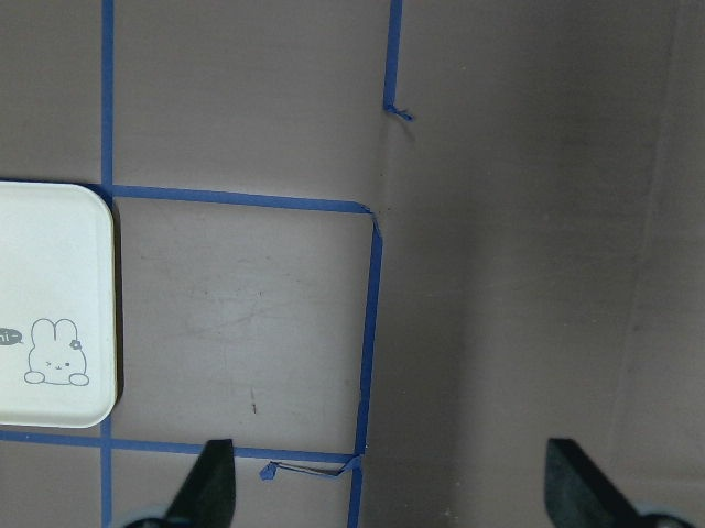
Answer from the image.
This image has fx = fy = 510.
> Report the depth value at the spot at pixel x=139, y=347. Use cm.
The depth is 47.0 cm.
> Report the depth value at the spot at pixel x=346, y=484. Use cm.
The depth is 49.3 cm.
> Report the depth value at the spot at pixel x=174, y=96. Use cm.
The depth is 43.6 cm.
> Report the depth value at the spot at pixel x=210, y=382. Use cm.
The depth is 47.6 cm.
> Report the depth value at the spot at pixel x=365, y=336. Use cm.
The depth is 47.0 cm.
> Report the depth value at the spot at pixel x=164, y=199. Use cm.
The depth is 45.0 cm.
